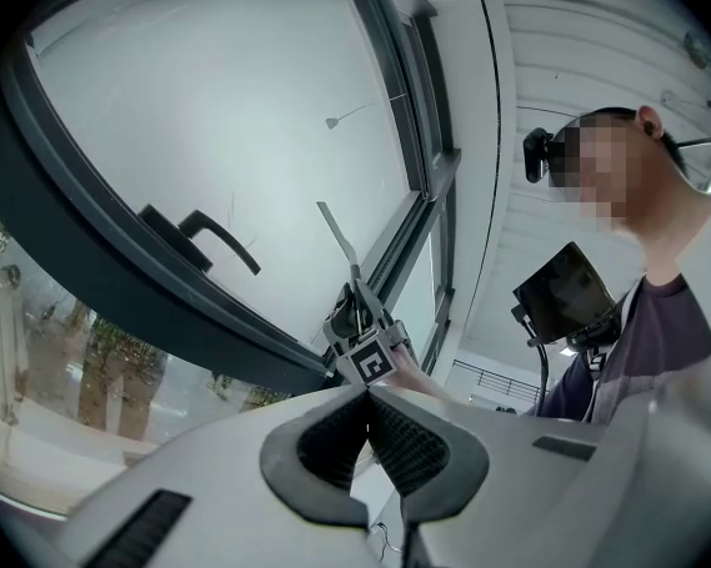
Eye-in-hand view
Prompt: What depth would a depth sensor at the camera report for the spot at (223, 335)?
(A) 4.5 inches
(B) 9.0 inches
Response: B

Prompt: Along the viewing direction, how far away is the spot at (410, 270)?
(A) 13.9 inches
(B) 7.8 inches
(C) 24.9 inches
Response: C

Prompt: How far is the spot at (494, 241) from me, looking through this camera?
(A) 30.0 inches
(B) 60.1 inches
Response: B

Prompt: Where along the depth axis is the spot at (275, 244), counting from the camera?
(A) 22.3 inches
(B) 13.5 inches
Response: B

Prompt: What's the depth of the spot at (411, 315) in this frame?
(A) 46.9 inches
(B) 70.2 inches
Response: A

Prompt: How far apart, point to point, are the spot at (446, 343) and the spot at (411, 315)?
(A) 48.5 inches
(B) 81.2 inches
Response: B

